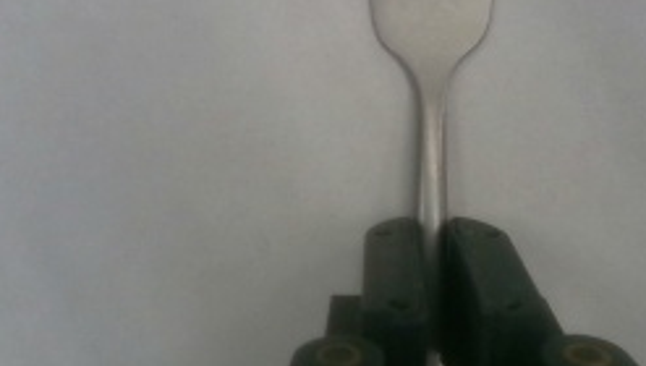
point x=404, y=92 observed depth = 11.1 cm
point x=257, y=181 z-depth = 11.3 cm
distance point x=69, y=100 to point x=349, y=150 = 5.6 cm
